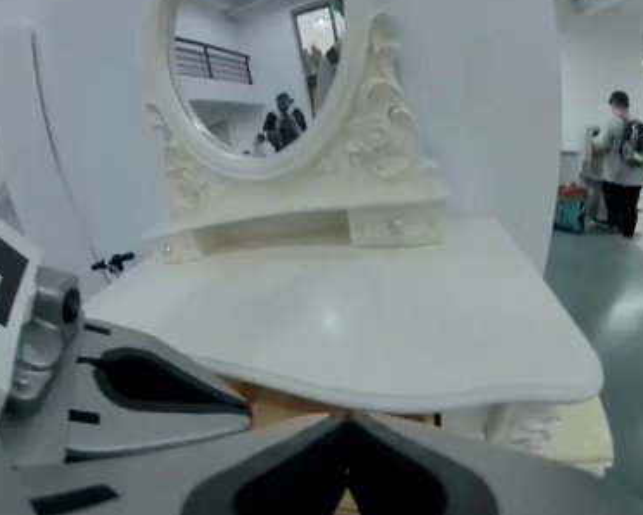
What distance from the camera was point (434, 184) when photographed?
0.537 m

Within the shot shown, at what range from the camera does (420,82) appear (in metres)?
0.472

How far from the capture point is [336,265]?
0.476 m

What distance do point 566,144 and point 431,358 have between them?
3.647 metres

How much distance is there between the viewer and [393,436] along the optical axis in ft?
0.246

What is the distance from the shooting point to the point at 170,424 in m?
0.095

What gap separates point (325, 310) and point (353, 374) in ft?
0.403

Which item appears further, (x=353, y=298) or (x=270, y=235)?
(x=270, y=235)

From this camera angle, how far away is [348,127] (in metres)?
0.531

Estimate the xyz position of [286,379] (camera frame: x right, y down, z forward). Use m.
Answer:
(-0.041, 0.132, 0.267)

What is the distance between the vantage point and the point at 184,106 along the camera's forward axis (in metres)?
0.658

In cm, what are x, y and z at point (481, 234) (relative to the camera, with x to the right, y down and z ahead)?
(32.7, -5.3, 48.1)

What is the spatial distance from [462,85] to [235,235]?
0.657 meters

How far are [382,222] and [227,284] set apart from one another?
32.2cm

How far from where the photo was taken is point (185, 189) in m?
0.721

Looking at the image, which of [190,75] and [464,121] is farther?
[190,75]

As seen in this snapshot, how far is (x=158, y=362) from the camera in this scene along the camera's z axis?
130 mm

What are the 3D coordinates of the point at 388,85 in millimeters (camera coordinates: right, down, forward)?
(127, -354, 478)

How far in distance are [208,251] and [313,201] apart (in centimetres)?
33.7

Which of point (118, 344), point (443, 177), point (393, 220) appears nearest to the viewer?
point (118, 344)

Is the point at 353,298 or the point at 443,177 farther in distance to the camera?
the point at 443,177

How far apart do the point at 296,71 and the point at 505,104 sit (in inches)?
18.29

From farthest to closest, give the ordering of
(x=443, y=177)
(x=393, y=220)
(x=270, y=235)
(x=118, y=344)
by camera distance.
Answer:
(x=270, y=235)
(x=443, y=177)
(x=393, y=220)
(x=118, y=344)
